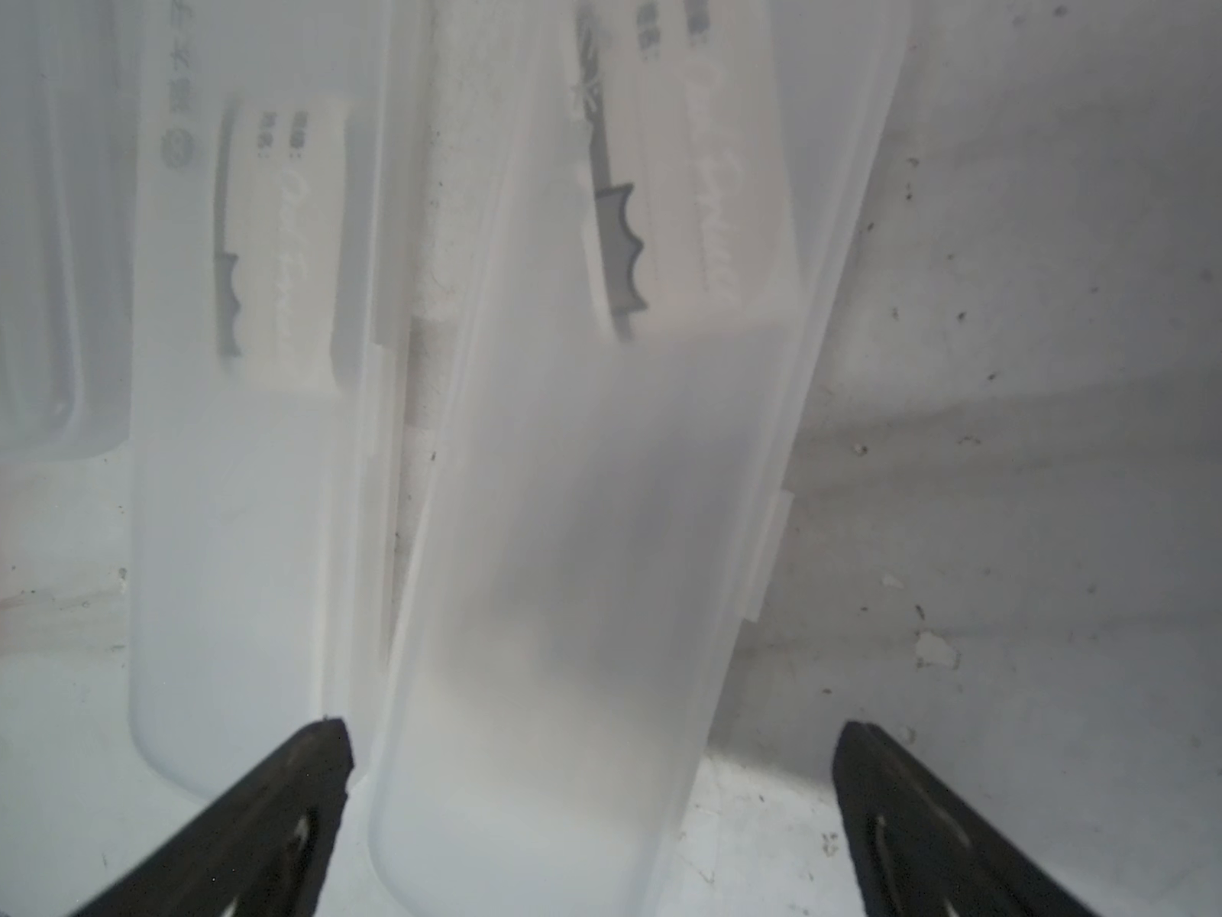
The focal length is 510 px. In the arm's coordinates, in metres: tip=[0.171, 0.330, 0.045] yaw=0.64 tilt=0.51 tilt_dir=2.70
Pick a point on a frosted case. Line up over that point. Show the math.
Frosted case: pixel (700, 125)
Going straight down, the gripper lands at: (631, 681)
Error right in the picture ~ 0.015 m
Error up in the picture ~ 0.117 m
Picture right, in the arm's axes = (cos(yaw), sin(yaw)) = (cos(0.64), sin(0.64)) = (0.802, 0.597)
Picture up, in the arm's axes = (-sin(yaw), cos(yaw)) = (-0.597, 0.802)
Move = error right * picture right + error up * picture up = 0.015 * (0.802, 0.597) + 0.117 * (-0.597, 0.802) = (-0.058, 0.103) m
Target = tip + move = (0.171, 0.330) + (-0.058, 0.103) = (0.113, 0.433) m
Length of the move = sqrt((-0.058)**2 + 0.103**2) = 0.118 m
Already lined up (within 0.02 m)? 0.118 >= 0.02, so no
